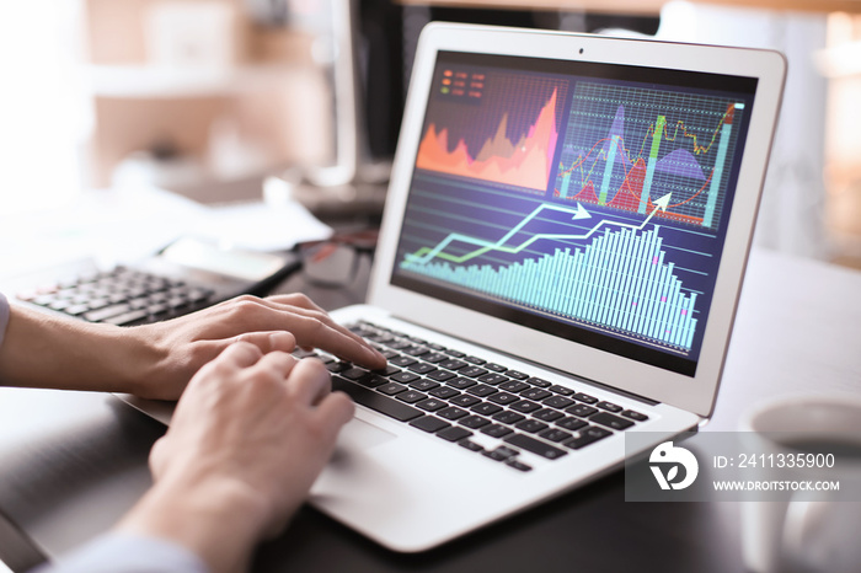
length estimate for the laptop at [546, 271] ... 37.4 cm
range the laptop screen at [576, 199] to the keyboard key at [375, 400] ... 19.5 cm
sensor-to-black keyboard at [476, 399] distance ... 71.7 cm
